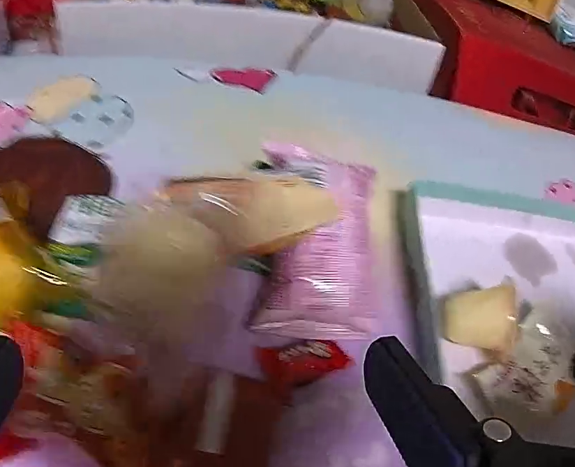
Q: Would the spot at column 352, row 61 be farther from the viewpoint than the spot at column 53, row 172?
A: Yes.
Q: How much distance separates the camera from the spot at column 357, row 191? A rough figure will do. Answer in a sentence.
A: It's 22 centimeters away.
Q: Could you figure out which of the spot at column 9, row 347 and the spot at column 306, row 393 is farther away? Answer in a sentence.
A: The spot at column 306, row 393 is further away.
